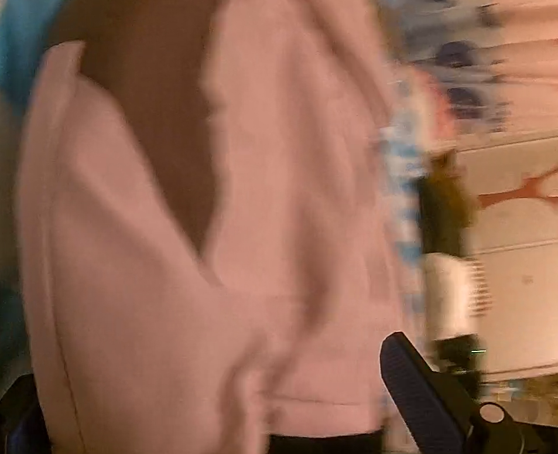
From where the picture was taken, the spot at (440, 318) is about 32.7 inches away.
The actual distance between the spot at (440, 318) and the spot at (422, 6) is close to 42.2 inches.
Seen from the camera, the spot at (505, 80) lies at a depth of 54.7 inches.
The estimated depth of the spot at (421, 57) from the camera is 53.0 inches.
Judging by eye, the spot at (426, 12) is 43.7 inches from the camera.
